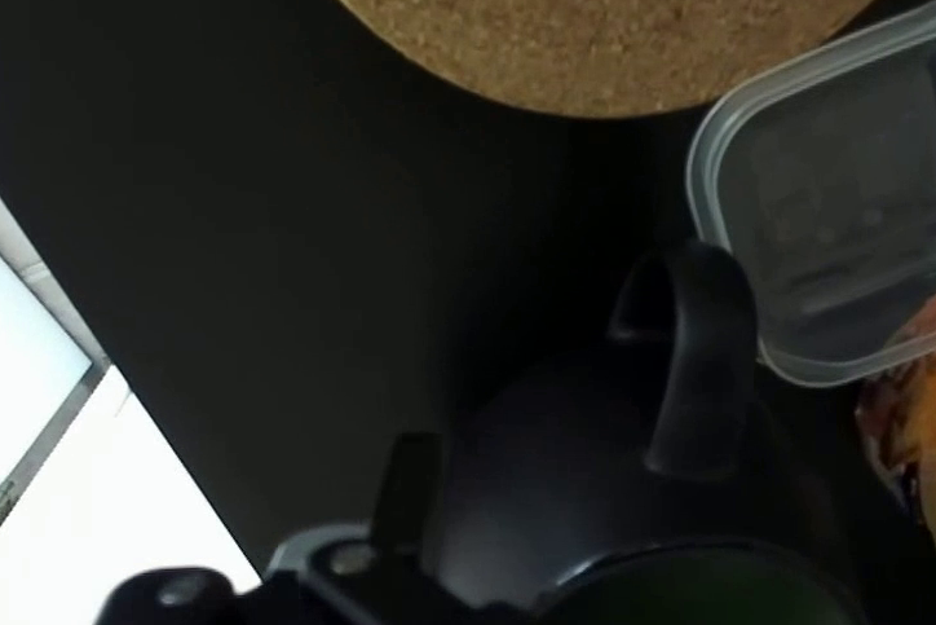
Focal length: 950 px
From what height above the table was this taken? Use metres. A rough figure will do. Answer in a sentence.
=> The camera is at 0.26m.
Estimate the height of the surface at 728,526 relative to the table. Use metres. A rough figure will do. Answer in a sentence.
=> It's 0.11m up.
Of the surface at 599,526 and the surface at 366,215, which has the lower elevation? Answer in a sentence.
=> The surface at 366,215 is lower.
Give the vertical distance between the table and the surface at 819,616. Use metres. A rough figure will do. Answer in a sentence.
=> It's 0.11m up.
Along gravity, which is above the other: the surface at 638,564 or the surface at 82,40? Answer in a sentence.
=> The surface at 638,564 is higher.
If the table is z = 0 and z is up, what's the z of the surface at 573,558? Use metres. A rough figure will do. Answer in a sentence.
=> Its height is 0.10m.
